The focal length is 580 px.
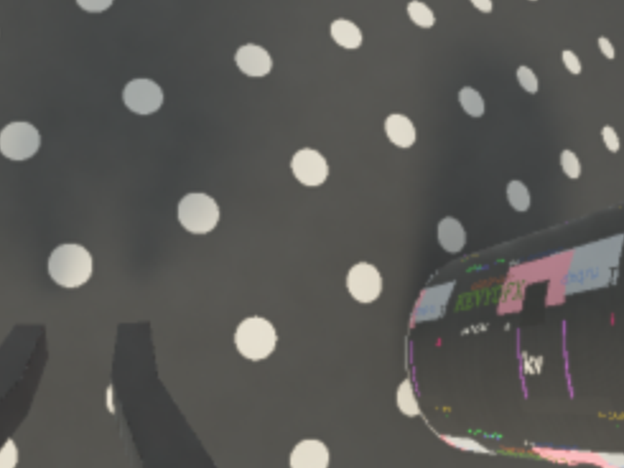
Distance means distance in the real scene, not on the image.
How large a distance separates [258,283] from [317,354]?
0.102 feet

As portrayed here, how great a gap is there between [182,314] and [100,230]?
1.45 inches

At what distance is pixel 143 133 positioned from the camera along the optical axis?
0.184m

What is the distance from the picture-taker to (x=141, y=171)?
0.593ft

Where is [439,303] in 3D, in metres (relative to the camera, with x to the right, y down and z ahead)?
(0.043, 0.023, 0.191)

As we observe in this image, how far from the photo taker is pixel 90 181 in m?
0.173

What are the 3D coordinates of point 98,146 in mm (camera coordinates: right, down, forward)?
(-68, -29, 177)

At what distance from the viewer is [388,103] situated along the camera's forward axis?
22.7cm

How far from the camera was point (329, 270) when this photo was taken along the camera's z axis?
200 mm

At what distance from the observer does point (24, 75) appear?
0.172m

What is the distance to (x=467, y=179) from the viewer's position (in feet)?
0.769

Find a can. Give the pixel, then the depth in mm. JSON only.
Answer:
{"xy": [607, 339], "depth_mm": 121}

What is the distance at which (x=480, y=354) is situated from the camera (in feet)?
0.536
